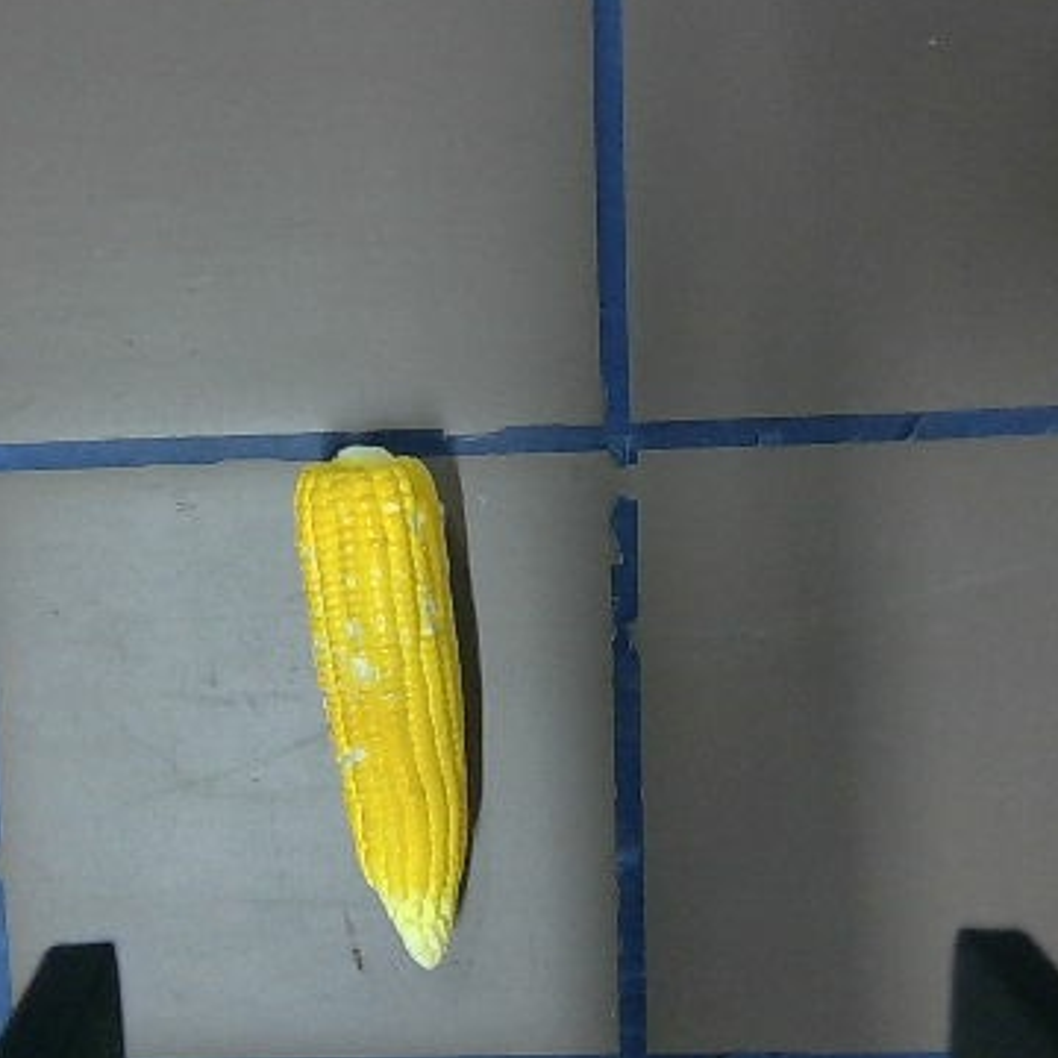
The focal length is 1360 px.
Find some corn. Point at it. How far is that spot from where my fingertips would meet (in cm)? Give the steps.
Where the fingertips would meet: at (524, 970), depth ≈ 16.0 cm
Corn: at (368, 518), depth ≈ 44.8 cm
Ahead = object depth - fingertip depth = 44.8 - 16.0 = 28.8 cm
Right of the fingertips ≈ -2.9 cm
Down from the fingertips ≈ -4.5 cm
Total distance = √(ahead² + right² + down²) = √(28.8² + (-2.9)² + (-4.5)²) = 29.3 cm
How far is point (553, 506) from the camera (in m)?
0.493
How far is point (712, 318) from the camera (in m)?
0.481
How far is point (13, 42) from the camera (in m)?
0.479
